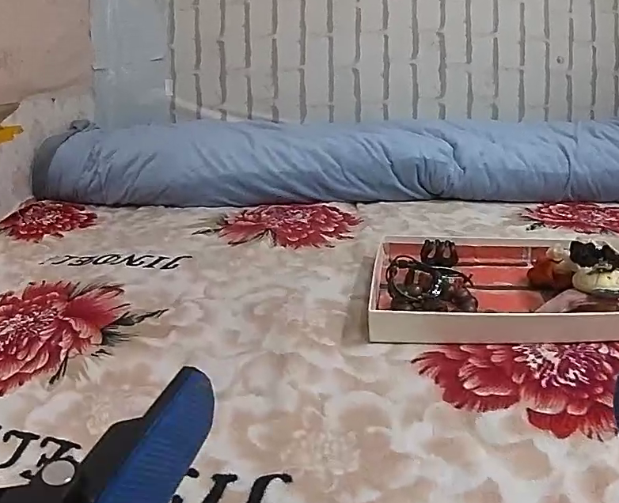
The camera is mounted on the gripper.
[INFO] the surface at column 493, row 464 compared to the surface at column 525, row 226, nearer: the surface at column 493, row 464
[INFO] the surface at column 579, row 492 distance to camera: 25.2 cm
[INFO] closer: the surface at column 256, row 393 or the surface at column 517, row 111: the surface at column 256, row 393
[INFO] distance from camera to the surface at column 575, row 195: 93.2 cm
[INFO] camera range to the surface at column 436, row 361: 42.5 cm
